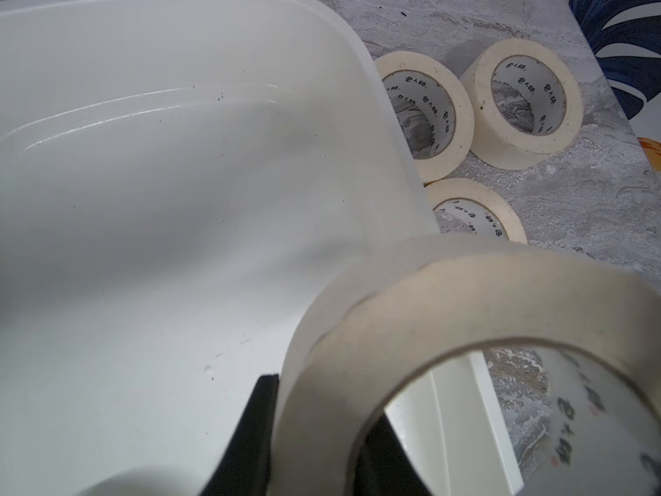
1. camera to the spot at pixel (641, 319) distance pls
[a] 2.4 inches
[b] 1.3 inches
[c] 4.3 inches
a
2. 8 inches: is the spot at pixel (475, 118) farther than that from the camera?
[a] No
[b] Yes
b
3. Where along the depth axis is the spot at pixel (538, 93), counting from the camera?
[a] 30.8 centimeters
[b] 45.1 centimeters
a
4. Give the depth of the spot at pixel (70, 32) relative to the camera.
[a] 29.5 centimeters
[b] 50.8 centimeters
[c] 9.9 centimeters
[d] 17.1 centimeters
d
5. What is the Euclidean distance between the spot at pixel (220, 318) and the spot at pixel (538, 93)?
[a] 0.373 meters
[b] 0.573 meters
a
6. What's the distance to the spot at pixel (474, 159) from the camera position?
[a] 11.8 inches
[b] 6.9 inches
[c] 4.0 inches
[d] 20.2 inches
a
